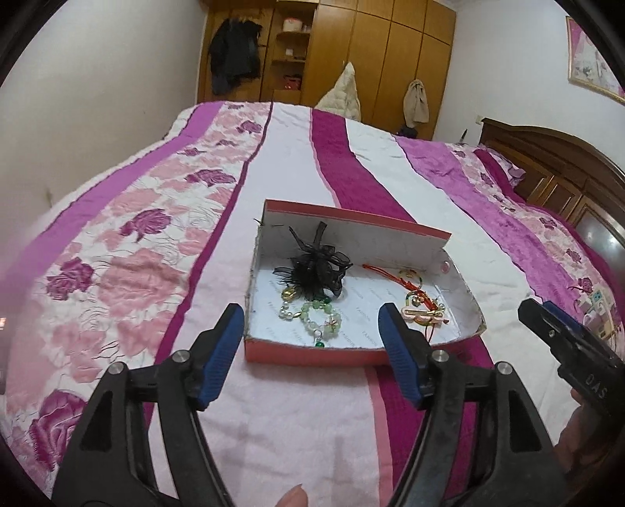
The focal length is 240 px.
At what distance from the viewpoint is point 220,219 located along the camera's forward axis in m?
0.36

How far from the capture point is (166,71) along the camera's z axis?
5.161 feet

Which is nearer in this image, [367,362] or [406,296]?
[367,362]

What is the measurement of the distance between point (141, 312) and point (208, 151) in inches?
23.59

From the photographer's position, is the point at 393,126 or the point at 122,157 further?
the point at 393,126

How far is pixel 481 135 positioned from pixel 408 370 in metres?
2.36

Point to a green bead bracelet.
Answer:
(318, 318)

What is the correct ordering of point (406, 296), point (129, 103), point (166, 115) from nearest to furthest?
point (406, 296) < point (129, 103) < point (166, 115)

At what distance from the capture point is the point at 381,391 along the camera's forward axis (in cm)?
19.3

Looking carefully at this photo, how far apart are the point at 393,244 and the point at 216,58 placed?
10.216ft

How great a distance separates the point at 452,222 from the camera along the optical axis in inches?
21.27

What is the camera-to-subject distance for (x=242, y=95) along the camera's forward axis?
244.9 cm

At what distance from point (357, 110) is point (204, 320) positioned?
253.0cm

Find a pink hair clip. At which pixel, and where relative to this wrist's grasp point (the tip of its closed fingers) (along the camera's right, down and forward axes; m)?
(424, 316), offset (0.147, 0.051, 0.140)

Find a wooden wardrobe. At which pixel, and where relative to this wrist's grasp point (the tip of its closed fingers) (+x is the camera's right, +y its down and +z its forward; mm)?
(371,50), offset (649, -2077, 1648)

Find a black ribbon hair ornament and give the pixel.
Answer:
(316,266)

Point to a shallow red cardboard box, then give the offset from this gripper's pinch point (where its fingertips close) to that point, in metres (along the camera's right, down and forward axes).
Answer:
(312, 355), offset (0.004, 0.055, 0.057)

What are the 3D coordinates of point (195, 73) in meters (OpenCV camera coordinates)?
(-1.411, -2.192, 2.147)

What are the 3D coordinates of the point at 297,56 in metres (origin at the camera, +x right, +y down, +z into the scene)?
(-0.132, -2.270, 2.166)

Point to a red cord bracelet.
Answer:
(421,295)

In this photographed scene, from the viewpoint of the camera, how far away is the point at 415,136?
2283 mm

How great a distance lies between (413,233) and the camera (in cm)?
30.9

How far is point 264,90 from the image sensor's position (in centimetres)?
242.0
